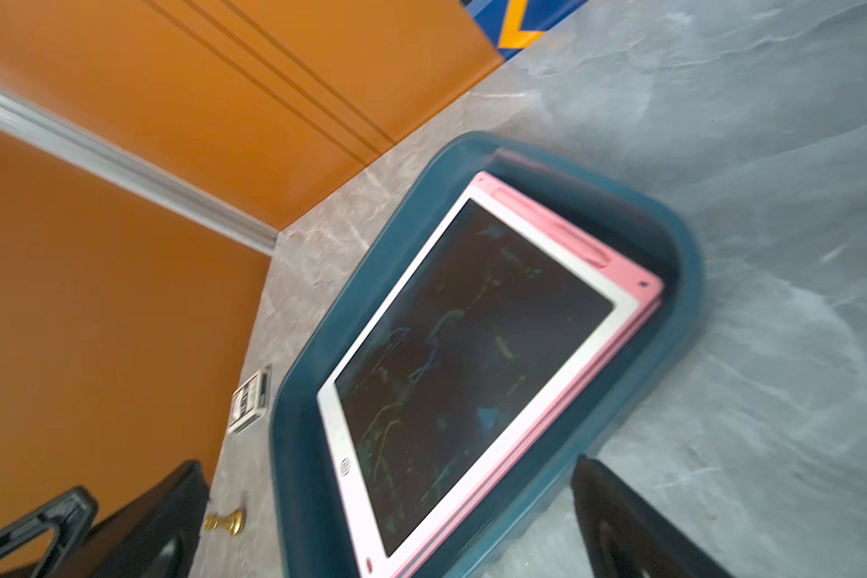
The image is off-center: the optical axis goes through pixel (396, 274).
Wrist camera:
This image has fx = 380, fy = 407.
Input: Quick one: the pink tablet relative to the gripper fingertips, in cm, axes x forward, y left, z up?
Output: 18.1, -9.1, 2.6
